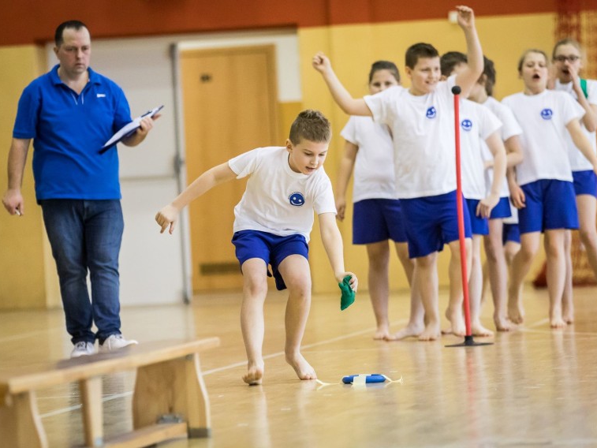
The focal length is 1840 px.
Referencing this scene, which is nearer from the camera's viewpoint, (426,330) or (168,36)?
(426,330)

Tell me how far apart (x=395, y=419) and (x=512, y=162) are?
543 cm

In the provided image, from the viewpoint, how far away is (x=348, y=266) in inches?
732

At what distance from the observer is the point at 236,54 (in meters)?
21.6

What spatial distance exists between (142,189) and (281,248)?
1161 cm

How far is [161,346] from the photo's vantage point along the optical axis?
17.2ft

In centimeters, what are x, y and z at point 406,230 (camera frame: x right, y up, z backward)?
(58, -4, -995)

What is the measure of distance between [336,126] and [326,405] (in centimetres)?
1239

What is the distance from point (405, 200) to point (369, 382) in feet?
9.84

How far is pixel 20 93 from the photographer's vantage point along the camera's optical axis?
1904 cm

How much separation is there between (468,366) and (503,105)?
3644 mm

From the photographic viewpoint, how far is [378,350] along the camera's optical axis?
925 cm

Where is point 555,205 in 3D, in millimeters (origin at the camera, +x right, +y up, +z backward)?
(1522, 110, -10893)

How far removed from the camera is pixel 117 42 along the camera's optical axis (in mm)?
19040

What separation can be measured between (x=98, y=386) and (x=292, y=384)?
103 inches

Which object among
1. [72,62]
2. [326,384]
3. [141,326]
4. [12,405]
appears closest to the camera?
[12,405]

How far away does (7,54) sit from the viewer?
63.1 feet

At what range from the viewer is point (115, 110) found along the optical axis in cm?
985

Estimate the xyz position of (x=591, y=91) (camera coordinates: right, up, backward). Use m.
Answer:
(1.86, 0.84, -11.68)

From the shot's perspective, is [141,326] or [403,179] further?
[141,326]

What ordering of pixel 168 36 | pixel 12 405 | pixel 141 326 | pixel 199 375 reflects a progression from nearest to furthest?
1. pixel 12 405
2. pixel 199 375
3. pixel 141 326
4. pixel 168 36

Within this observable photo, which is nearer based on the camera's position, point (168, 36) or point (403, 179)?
point (403, 179)

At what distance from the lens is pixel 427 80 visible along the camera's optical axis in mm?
9856
